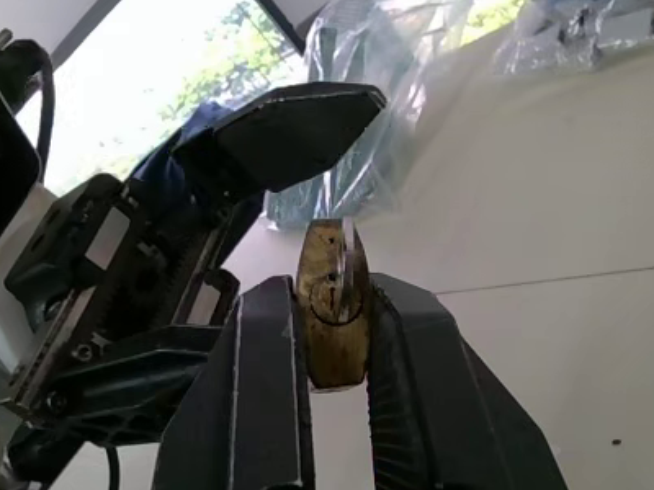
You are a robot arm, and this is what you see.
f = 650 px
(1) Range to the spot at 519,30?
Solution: 53.3cm
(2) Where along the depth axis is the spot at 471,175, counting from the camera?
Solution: 47.4cm
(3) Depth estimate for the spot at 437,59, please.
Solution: 59.2cm
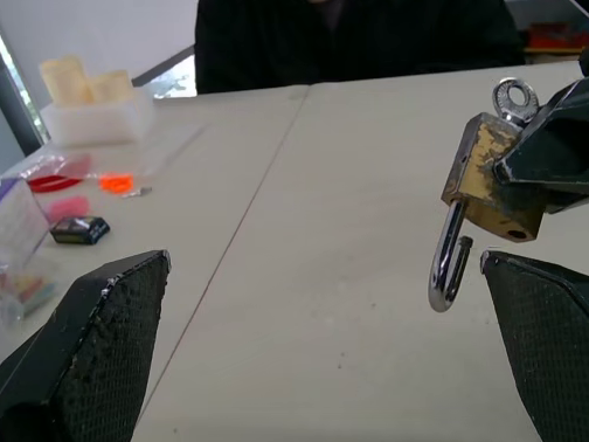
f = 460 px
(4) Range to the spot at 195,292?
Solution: 33.0cm
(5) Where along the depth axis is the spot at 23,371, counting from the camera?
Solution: 5.8cm
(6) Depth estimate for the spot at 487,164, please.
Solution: 10.5cm
